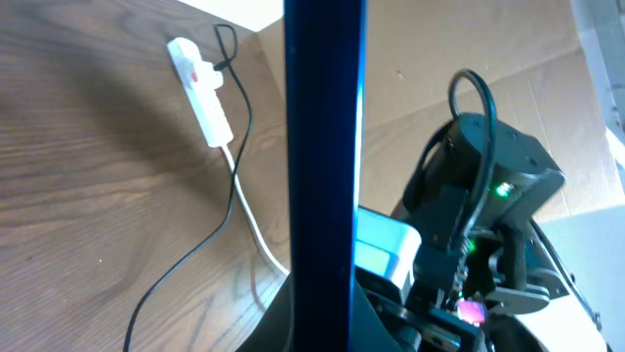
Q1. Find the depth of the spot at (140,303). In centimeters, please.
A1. That's 37.9 cm.

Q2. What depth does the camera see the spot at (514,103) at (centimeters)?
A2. It's 81.0 cm away.

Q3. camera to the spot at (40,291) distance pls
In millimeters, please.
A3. Looks like 295 mm.

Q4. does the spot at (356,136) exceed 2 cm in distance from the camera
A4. yes

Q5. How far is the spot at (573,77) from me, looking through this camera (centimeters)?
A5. Maybe 75.5 cm.

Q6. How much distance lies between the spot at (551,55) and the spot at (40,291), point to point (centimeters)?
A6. 102.9 cm

